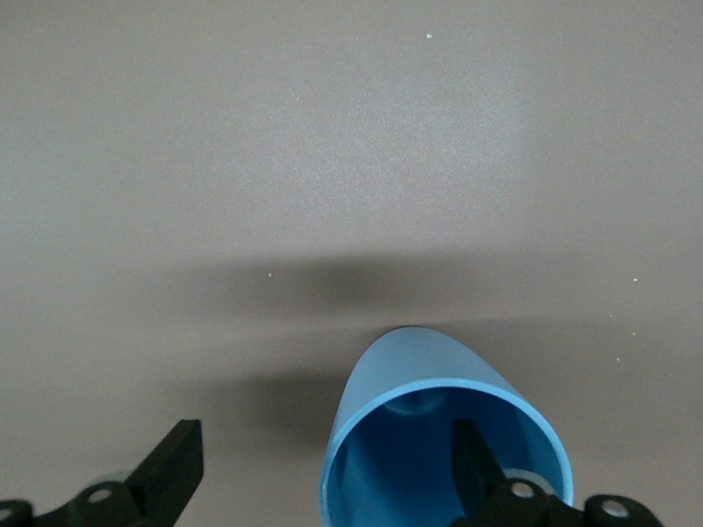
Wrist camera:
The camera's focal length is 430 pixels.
Between the blue cup located at [409, 384] and the point at [257, 338], the lens is nearest to the blue cup located at [409, 384].
